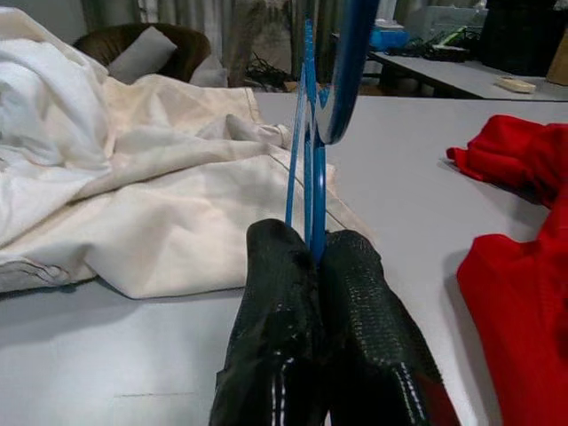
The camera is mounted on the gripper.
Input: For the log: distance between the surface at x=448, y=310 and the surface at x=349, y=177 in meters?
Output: 0.197 m
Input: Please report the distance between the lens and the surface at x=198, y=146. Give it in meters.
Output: 0.333 m
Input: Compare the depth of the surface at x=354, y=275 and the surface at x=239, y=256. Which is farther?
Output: The surface at x=239, y=256
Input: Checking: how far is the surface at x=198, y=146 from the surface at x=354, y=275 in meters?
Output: 0.287 m
